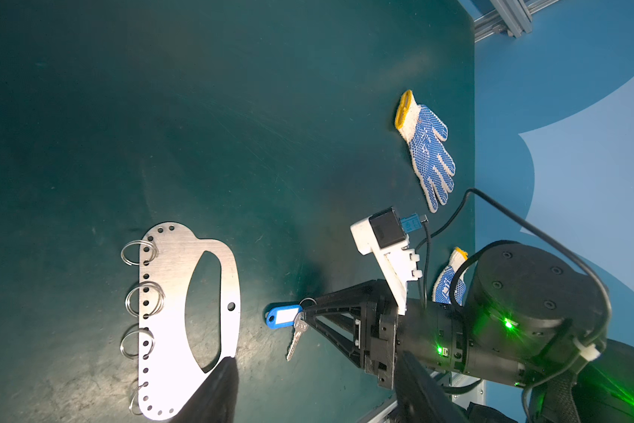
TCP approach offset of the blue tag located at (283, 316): 145 mm
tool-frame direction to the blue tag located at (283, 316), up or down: down
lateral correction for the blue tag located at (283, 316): left: 31 mm
